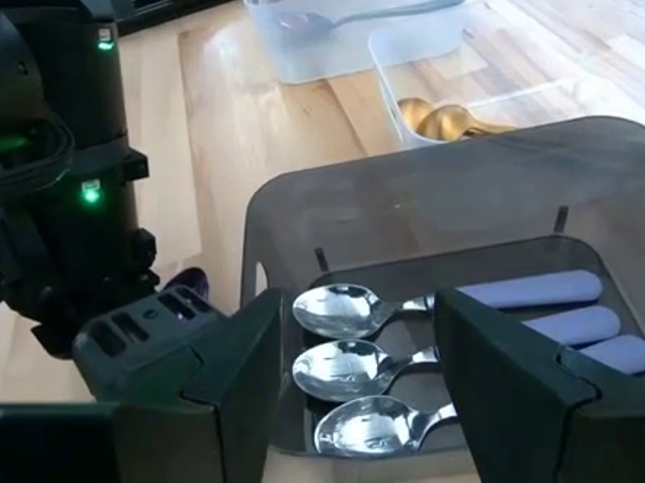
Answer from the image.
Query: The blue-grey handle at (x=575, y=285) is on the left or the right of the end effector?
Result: Right
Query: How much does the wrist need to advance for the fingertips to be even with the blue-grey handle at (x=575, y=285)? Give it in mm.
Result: 131 mm
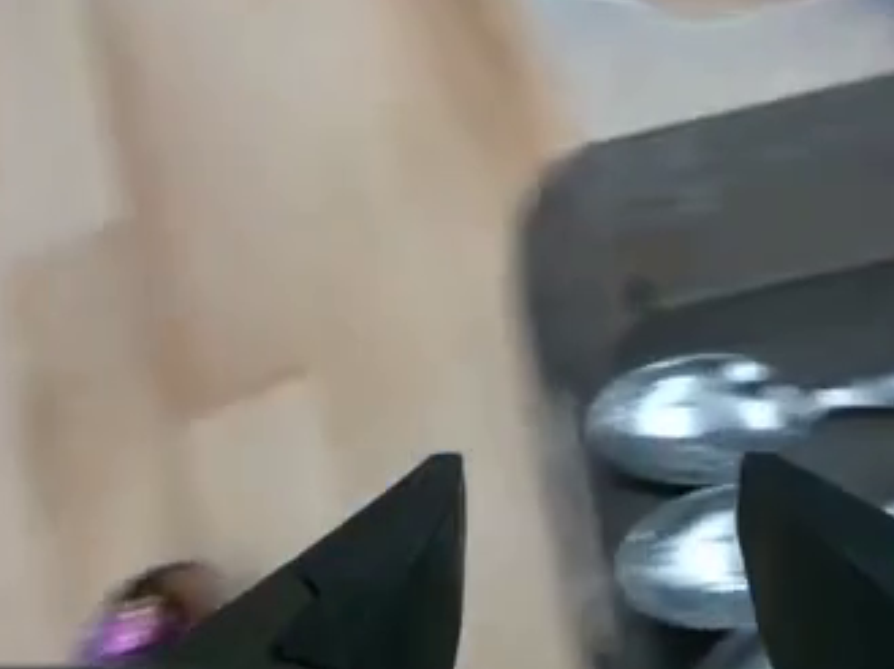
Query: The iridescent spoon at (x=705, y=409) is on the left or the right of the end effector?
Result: Right
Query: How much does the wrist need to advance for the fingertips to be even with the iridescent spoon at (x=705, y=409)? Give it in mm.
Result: 113 mm
